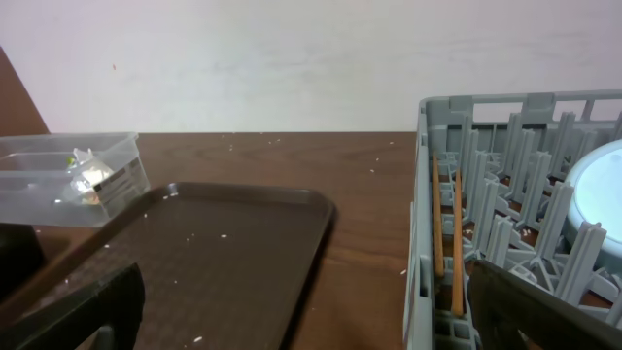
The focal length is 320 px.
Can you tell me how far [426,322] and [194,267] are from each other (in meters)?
0.272

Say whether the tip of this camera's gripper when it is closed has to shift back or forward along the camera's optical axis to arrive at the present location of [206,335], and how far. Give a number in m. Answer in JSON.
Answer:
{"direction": "forward", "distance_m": 0.182}

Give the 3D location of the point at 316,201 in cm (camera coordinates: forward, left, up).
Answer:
(42.7, -1.1, -3.8)

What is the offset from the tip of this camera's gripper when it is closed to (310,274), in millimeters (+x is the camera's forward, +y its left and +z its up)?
(231, -3, -70)

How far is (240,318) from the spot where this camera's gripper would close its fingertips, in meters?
0.225

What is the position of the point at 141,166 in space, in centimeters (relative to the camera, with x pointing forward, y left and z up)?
(50.1, 26.6, 1.1)

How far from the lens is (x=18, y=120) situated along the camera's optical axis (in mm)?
856

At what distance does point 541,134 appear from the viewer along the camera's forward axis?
0.423 meters

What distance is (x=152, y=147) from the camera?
707 millimetres

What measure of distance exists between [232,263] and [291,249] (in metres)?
0.066

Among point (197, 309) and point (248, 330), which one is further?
point (197, 309)

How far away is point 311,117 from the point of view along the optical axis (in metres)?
0.642

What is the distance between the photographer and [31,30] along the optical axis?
2.467 ft

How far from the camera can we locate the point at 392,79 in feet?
1.824

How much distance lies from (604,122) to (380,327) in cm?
38.8

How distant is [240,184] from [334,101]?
246 millimetres

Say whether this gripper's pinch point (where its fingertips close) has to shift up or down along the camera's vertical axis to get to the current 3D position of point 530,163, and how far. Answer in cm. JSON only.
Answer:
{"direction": "up", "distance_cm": 4.6}

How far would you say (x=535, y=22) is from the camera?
45.5 centimetres

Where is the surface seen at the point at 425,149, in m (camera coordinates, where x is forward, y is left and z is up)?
(0.316, -0.117, 0.024)

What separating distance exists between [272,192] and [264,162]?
0.121 meters

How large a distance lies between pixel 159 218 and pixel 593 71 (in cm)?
67.0

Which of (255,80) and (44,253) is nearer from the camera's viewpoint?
(44,253)

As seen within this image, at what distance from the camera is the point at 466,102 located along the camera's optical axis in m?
0.435

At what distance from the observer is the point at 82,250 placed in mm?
402

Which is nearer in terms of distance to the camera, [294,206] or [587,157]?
[587,157]

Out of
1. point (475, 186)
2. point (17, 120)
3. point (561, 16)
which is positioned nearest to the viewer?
point (475, 186)

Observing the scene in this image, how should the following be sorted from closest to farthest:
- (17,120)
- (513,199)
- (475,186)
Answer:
1. (475,186)
2. (513,199)
3. (17,120)
